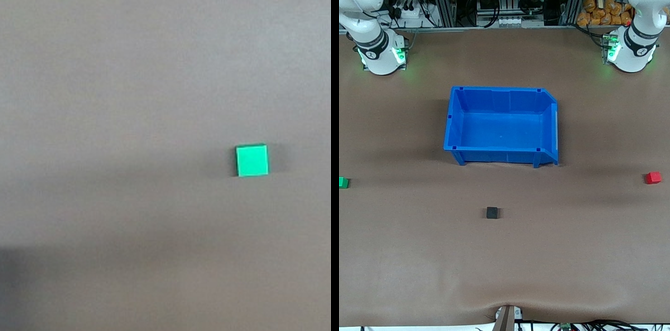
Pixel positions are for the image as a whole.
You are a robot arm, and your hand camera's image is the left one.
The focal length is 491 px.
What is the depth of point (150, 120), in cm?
61.5
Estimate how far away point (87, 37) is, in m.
0.598
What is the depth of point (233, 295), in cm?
65.4
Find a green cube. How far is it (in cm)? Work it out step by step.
Location: (253, 159)
Opposite edges: (251, 144), (253, 176)
Size in pixels = sqrt((253 - 251)**2 + (176 - 144)**2) = 32 px
Real size ~ 3.8 cm
Distance from the camera = focal length * real size / size in pixels = 491 * 3.8 / 32 = 58.3 cm
